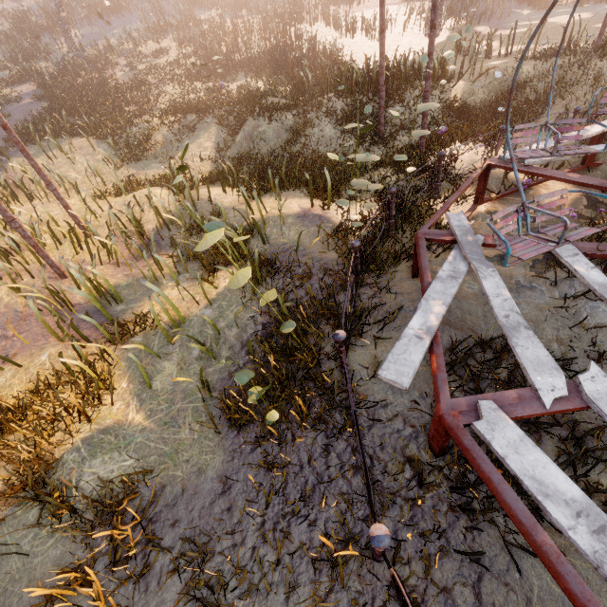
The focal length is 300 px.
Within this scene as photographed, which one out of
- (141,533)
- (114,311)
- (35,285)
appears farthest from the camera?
(35,285)

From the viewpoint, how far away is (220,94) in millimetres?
15883

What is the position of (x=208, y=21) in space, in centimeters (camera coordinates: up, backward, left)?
(2231, -2400, 754)

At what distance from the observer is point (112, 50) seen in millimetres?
22109

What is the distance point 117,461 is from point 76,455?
66 cm

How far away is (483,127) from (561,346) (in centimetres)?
976

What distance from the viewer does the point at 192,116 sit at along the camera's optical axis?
45.0 ft

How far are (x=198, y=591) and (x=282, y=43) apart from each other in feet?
81.9

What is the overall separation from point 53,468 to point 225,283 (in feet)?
13.0

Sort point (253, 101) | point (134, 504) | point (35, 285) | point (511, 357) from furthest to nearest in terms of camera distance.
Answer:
point (253, 101) > point (35, 285) > point (511, 357) > point (134, 504)

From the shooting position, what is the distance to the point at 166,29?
24.7 meters

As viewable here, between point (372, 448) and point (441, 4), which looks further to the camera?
point (441, 4)

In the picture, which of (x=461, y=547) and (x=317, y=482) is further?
(x=317, y=482)

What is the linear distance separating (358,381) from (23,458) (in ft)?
15.8

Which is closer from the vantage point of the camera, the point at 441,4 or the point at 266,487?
the point at 266,487

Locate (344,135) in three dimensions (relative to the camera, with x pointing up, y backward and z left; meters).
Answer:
(6.06, -10.92, -1.48)

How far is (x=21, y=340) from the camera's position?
20.3ft

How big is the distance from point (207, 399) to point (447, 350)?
365cm

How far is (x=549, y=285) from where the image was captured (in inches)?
188

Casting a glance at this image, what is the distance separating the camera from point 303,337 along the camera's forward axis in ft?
15.3

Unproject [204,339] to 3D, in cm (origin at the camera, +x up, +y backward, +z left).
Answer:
(-65, -556, 182)

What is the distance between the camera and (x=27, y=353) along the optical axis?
19.4 feet

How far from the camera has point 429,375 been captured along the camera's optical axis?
162 inches
